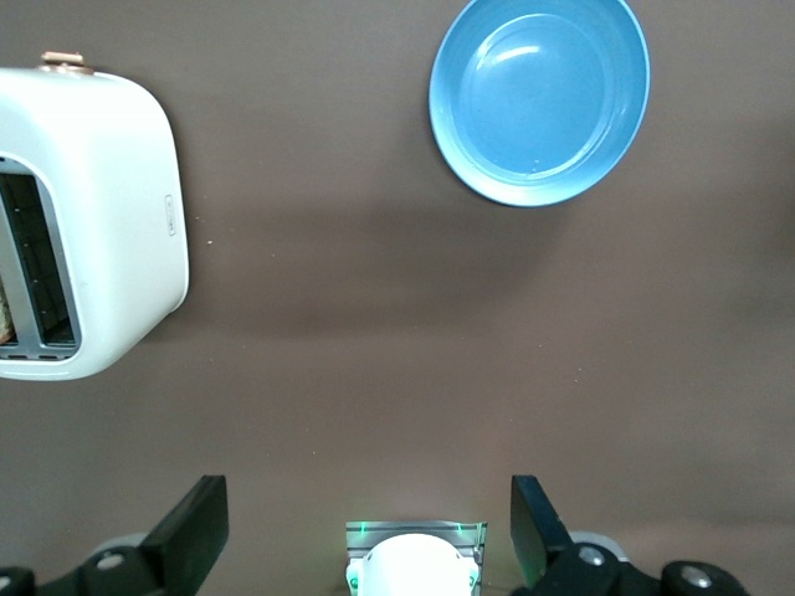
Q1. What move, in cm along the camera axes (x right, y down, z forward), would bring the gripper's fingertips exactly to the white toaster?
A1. (-20.4, -12.0, 16.6)

